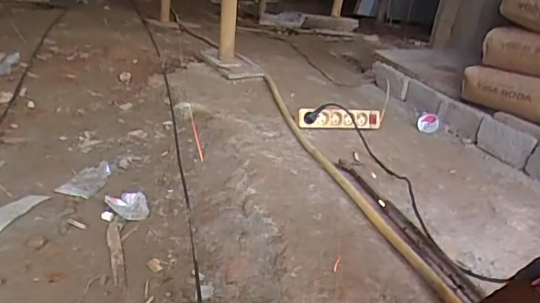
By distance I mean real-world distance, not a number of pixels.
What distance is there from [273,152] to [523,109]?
2.310 feet

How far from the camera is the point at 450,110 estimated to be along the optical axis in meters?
1.593

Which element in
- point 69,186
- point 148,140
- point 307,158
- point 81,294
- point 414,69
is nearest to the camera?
point 81,294

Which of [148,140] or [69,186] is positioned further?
[148,140]

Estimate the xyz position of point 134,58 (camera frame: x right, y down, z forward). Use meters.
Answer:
(-0.562, -0.385, 2.043)

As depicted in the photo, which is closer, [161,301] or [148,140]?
[161,301]

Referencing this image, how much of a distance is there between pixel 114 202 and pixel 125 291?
0.254 metres

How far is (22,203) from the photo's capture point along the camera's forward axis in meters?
1.043

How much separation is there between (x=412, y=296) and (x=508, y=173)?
0.700 m

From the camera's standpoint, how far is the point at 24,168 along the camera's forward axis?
1.168m

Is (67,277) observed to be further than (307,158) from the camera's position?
No

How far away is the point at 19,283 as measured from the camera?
83.9 cm

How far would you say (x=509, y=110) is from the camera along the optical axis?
4.550ft

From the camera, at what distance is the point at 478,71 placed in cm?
144.2

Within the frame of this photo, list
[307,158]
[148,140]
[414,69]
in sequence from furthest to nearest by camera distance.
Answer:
[414,69], [148,140], [307,158]

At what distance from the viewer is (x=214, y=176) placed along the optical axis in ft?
3.766

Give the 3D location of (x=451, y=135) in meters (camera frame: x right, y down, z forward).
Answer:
(0.575, -0.049, 1.556)

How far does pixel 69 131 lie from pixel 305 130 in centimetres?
66.7

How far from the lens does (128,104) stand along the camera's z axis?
1587 millimetres

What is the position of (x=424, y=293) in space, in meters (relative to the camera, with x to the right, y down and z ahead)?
(0.255, 0.235, 0.814)

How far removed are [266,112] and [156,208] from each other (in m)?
0.503

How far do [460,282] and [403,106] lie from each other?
0.999 meters

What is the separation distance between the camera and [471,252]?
3.109 feet
